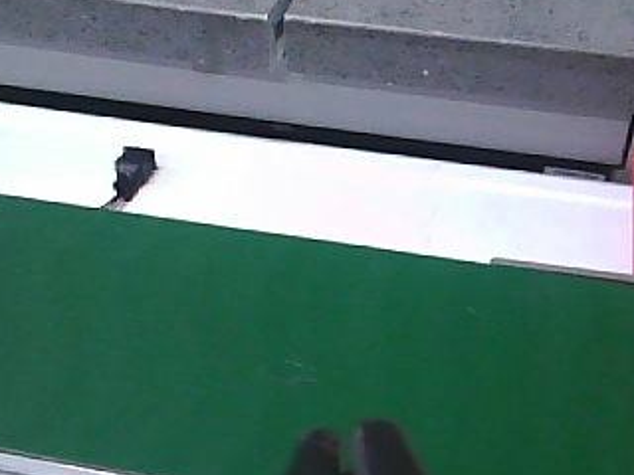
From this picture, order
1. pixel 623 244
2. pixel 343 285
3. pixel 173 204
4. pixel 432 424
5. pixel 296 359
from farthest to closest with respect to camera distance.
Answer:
1. pixel 173 204
2. pixel 623 244
3. pixel 343 285
4. pixel 296 359
5. pixel 432 424

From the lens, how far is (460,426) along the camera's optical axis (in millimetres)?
385

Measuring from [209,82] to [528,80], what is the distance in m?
0.212

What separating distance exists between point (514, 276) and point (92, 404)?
0.645 feet

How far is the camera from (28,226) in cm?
48.6

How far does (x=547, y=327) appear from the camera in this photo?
0.426 metres

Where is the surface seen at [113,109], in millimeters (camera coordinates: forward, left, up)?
(694, 143, 90)

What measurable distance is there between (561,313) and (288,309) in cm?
12.2

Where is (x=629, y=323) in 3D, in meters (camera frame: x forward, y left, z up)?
(0.428, -0.138, -0.038)

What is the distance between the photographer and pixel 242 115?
671 millimetres

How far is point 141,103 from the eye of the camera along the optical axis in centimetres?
68.7

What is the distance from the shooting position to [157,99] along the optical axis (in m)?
0.679

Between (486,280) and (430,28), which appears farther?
(430,28)

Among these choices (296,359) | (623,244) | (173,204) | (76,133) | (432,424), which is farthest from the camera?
(76,133)

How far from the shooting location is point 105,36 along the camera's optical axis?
2.093 feet

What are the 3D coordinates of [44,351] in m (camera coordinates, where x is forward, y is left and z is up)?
(0.422, 0.116, -0.049)

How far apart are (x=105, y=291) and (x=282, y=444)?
0.121m

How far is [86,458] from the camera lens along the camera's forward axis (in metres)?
0.378

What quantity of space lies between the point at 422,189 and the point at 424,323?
7.99 inches

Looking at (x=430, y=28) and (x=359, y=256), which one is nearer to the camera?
(x=359, y=256)

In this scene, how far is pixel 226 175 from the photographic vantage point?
25.03 inches

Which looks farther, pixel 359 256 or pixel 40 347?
pixel 359 256

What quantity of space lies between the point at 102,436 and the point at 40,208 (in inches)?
6.11
